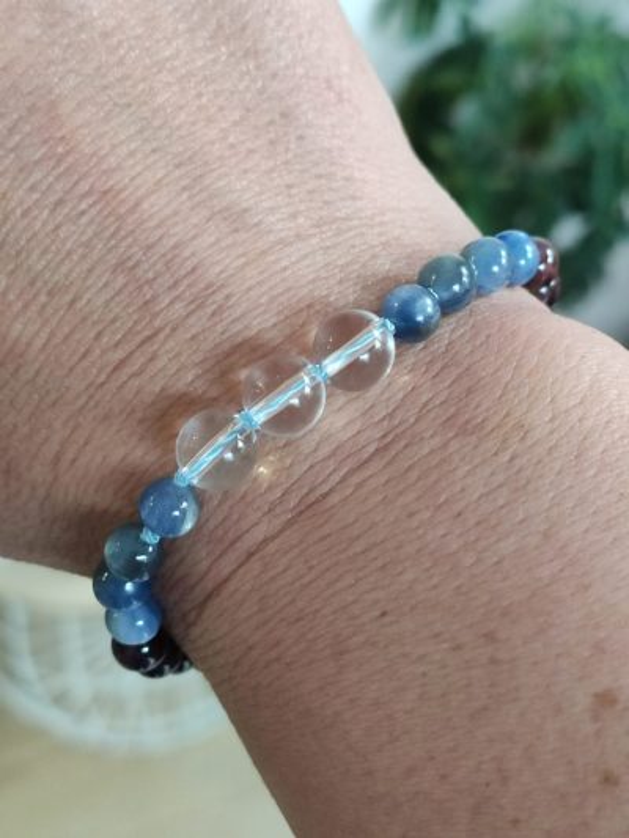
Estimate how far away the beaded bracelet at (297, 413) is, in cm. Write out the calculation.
Opposite edges: (111, 651), (529, 233)
Real size ≈ 7.5 cm
Apparent size = √((529 − 111)² + (651 − 233)²) = 591 px
Focal length ≈ 630 px
Depth = focal length × real size / apparent size = 630 × 7.5 / 591 = 8.0 cm
